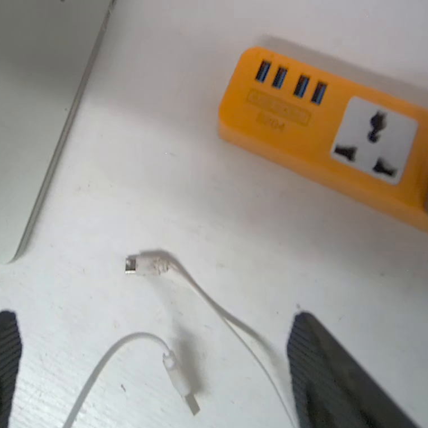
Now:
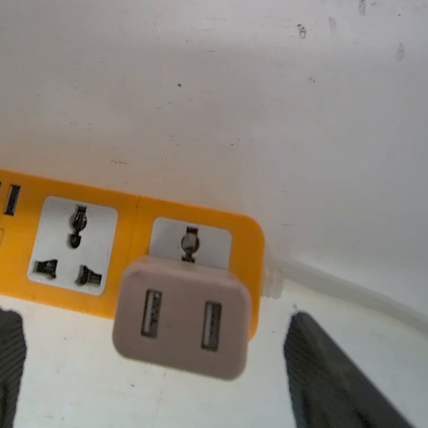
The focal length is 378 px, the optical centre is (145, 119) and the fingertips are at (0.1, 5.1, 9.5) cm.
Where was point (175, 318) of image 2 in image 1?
out of view
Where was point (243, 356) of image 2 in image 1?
out of view
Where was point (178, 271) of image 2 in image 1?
out of view
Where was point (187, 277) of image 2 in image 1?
out of view
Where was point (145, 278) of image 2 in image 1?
out of view
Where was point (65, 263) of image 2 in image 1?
[364, 152]
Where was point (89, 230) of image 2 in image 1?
[388, 132]
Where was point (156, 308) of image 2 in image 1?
out of view
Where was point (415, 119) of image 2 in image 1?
out of view
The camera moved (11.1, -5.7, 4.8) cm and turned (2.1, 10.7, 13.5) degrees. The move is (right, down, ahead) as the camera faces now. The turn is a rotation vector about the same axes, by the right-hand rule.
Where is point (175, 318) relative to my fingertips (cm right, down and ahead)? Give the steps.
In image 1: out of view, so can't triangulate
Depth ~ 11.5 cm
Right of the camera ~ 0.9 cm
Down from the camera ~ 5.6 cm
Offset = (right, down, depth) - fingertips = (0.9, 5.6, 11.5) - (0.1, 5.1, 9.5) = (0.8, 0.5, 2.0) cm
Would the fingertips close on that exact spot? no
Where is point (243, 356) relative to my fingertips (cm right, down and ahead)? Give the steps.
In image 1: out of view, so can't triangulate
Depth ~ 11.1 cm
Right of the camera ~ 2.9 cm
Down from the camera ~ 6.5 cm
Offset = (right, down, depth) - fingertips = (2.9, 6.5, 11.1) - (0.1, 5.1, 9.5) = (2.8, 1.4, 1.6) cm
Would the fingertips close on that exact spot? no
